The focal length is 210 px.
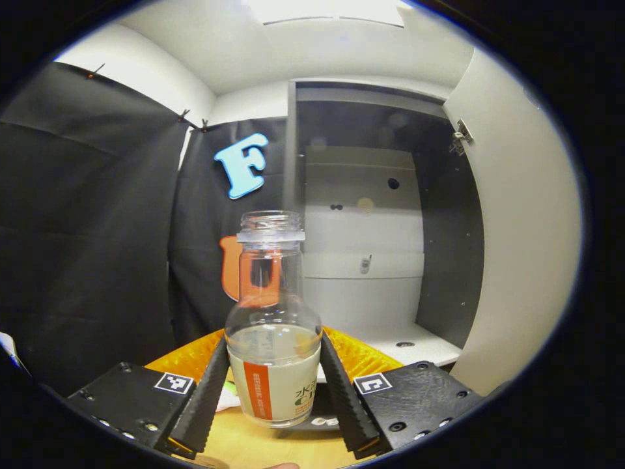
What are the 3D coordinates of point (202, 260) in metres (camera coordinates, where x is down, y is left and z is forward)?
(0.114, 0.409, 0.699)

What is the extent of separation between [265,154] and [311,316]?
0.807 m

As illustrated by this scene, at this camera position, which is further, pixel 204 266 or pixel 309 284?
pixel 204 266

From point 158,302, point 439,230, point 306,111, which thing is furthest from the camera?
point 158,302

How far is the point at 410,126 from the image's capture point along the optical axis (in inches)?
14.34

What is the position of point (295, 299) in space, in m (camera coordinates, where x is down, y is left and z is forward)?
(0.043, 0.009, 0.114)

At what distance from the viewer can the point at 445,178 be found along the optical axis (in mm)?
375

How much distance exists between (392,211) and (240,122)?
820 mm

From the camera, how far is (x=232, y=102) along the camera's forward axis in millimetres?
1165

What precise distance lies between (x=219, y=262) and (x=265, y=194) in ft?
1.091

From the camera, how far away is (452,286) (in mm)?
348

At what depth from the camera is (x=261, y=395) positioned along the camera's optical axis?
0.089 meters

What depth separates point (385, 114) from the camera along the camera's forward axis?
1.098 ft

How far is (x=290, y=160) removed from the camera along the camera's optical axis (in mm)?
260

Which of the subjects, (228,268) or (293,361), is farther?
(228,268)

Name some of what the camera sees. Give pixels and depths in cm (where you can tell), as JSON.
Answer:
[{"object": "cabinet", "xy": [364, 260], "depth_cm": 49.4}, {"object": "wooden table", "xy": [256, 449]}]

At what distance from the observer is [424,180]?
0.480m

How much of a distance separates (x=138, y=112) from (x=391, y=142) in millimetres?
964
